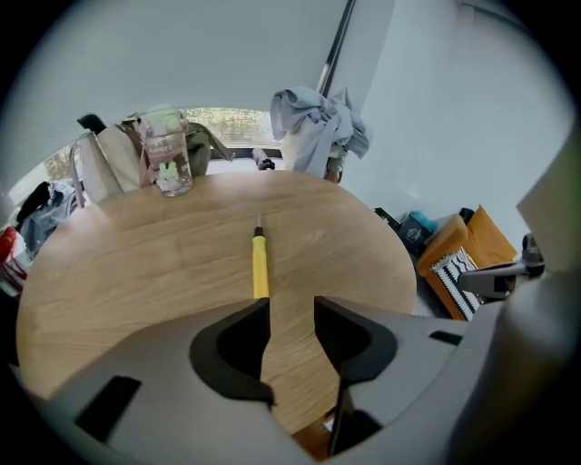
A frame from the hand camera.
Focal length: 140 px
The picture puts the surface at (x=290, y=315) at a depth of 14.8 cm.
Depth comparison of the surface at (x=289, y=343) and the screwdriver @ (x=260, y=266): the farther is the screwdriver @ (x=260, y=266).
Measured from the camera, the surface at (x=188, y=239) is 18.4 cm away.
Looking through the camera, the surface at (x=400, y=253) is about 27.4 cm away.
The range from the camera to the surface at (x=175, y=216) is 20.7 cm.
The estimated depth of the surface at (x=232, y=120) from the camera is 58.4 cm.
